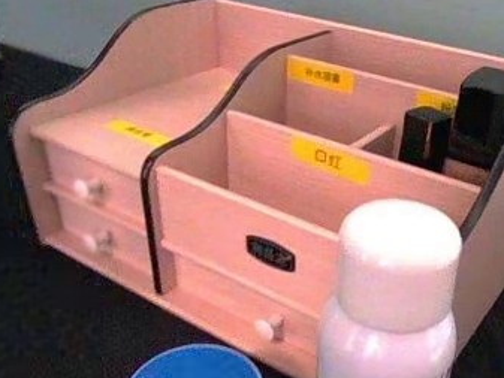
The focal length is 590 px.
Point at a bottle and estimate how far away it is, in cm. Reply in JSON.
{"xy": [386, 372], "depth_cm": 17.3}
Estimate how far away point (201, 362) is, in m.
0.244
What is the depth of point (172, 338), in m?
0.331
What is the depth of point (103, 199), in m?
0.356
